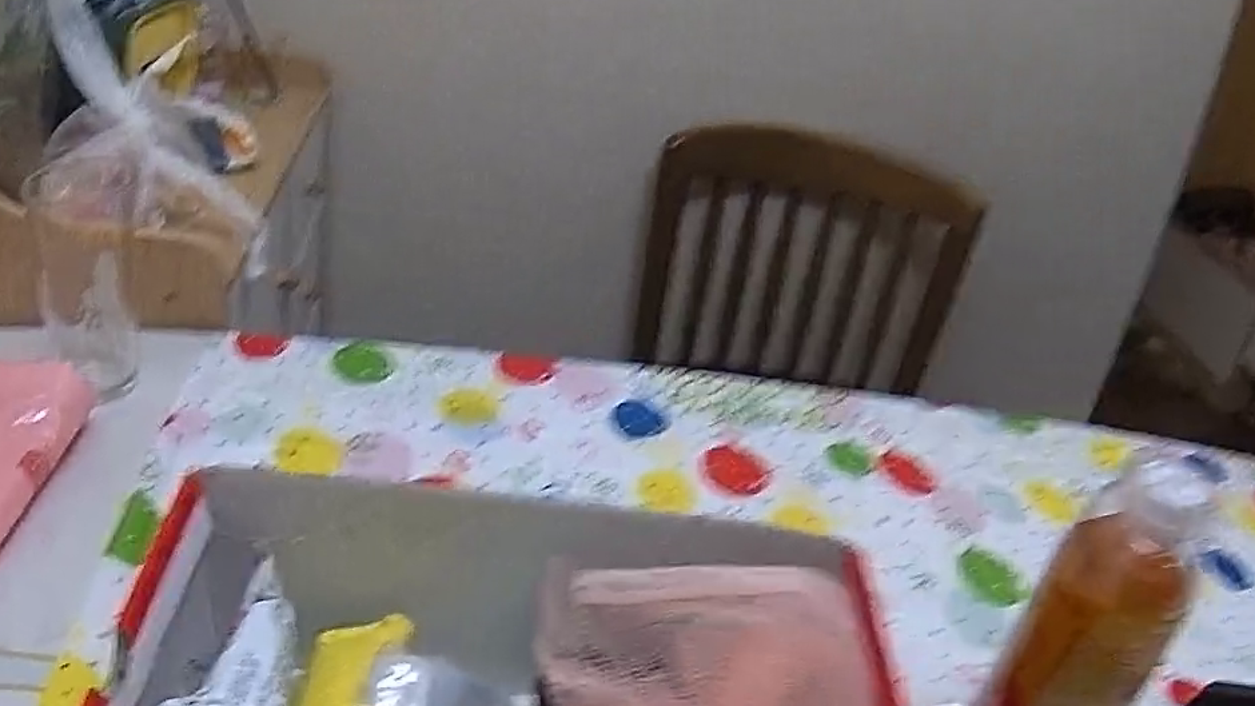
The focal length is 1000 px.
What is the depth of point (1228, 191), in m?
2.851
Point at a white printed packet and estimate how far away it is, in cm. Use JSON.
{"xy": [227, 678], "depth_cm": 32.7}
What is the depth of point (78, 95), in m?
0.672
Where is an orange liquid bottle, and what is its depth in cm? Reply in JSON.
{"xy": [1095, 623], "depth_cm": 36.2}
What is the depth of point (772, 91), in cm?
121.8
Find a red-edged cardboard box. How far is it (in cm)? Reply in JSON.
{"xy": [524, 537], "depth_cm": 39.6}
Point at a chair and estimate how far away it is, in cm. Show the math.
Location: (803, 262)
Edge pixels: (646, 236), (963, 278)
Span in pixels = √((963 − 646)² + (278 − 236)²) = 320 px
True span ≈ 43.3 cm
Distance = focal length × true span ÷ span in pixels = 1000 × 43.3 ÷ 320 = 135.3 cm
